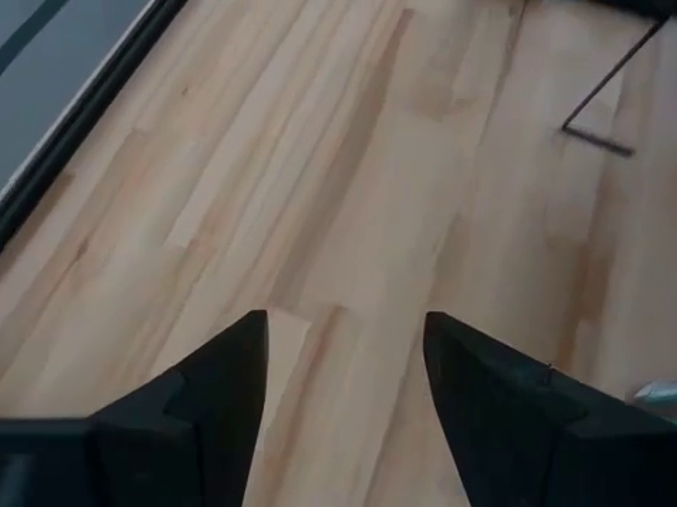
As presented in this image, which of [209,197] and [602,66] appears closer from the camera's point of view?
[209,197]

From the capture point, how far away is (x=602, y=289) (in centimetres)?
46.5

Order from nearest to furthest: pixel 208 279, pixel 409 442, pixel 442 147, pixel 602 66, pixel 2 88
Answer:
pixel 409 442 < pixel 208 279 < pixel 442 147 < pixel 602 66 < pixel 2 88

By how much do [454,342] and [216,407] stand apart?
1.88 inches

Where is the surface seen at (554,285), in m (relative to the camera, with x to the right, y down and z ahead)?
(0.213, 0.031, 0.461)

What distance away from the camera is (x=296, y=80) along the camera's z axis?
526mm

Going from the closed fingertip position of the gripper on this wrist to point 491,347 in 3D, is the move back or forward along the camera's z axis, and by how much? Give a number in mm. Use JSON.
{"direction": "back", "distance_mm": 23}

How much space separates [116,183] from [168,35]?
205 mm

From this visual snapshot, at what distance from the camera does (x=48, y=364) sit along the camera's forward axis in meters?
0.380

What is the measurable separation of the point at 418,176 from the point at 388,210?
5.4 centimetres

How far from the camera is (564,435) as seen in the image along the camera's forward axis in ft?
0.197

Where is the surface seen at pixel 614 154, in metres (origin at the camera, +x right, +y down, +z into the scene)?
(0.309, -0.112, 0.529)

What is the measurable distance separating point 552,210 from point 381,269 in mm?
198

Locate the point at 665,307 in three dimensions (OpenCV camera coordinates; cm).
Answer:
(32.1, 5.4, 46.5)

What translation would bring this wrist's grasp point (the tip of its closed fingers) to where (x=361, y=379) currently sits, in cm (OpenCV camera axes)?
(1.7, 9.2, 29.7)

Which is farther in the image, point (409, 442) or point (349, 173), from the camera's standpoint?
point (349, 173)

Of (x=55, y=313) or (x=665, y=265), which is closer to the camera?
(x=55, y=313)

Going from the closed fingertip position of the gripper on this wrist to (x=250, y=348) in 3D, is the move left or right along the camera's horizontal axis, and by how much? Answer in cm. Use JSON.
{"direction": "left", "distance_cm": 2.0}

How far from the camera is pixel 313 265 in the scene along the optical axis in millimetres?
442

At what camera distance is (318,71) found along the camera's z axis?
53.4cm

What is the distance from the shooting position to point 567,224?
48.8 cm

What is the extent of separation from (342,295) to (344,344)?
0.154 ft

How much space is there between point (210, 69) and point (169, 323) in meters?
0.298

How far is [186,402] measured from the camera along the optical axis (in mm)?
62

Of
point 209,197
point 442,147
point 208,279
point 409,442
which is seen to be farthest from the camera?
point 442,147

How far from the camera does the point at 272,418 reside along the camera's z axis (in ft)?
1.267

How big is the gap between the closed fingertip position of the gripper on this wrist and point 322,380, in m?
0.307
